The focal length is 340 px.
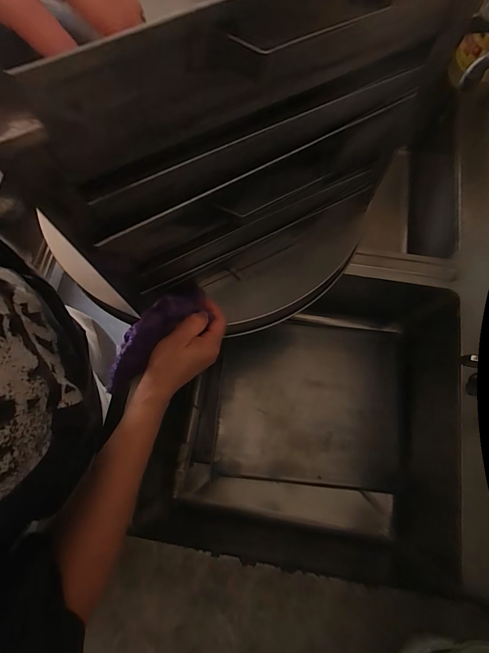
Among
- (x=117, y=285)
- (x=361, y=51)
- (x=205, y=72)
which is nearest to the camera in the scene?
(x=205, y=72)

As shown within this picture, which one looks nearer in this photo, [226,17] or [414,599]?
[226,17]

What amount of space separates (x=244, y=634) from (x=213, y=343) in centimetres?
33.3

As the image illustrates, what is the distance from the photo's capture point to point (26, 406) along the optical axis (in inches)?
7.84

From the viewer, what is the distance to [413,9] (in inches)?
8.97

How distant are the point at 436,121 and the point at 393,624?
81.1cm

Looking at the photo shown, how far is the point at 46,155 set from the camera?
198 millimetres

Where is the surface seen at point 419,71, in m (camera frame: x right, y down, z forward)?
(0.148, -0.216, 0.286)

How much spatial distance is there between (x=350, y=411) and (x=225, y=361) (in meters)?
0.255

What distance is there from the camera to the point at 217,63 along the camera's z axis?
19.4cm

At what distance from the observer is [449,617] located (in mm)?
366

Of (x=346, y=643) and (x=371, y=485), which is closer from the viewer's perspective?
(x=346, y=643)

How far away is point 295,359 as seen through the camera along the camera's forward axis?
2.175 feet

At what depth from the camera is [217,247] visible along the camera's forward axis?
1.267 feet

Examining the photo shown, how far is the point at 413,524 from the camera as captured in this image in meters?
0.560

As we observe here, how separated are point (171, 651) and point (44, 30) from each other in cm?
55.4

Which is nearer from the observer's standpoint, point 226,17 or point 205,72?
point 226,17

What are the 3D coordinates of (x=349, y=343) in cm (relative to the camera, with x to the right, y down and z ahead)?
(21.0, 3.4, 67.2)

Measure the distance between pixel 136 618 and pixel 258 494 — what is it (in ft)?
0.889

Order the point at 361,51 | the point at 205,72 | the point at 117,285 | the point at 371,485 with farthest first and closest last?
the point at 371,485 > the point at 117,285 > the point at 361,51 > the point at 205,72

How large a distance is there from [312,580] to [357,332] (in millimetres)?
428

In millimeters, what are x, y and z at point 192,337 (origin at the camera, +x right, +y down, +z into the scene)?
(-56, 12, 358)

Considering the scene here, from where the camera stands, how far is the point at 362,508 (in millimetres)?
598
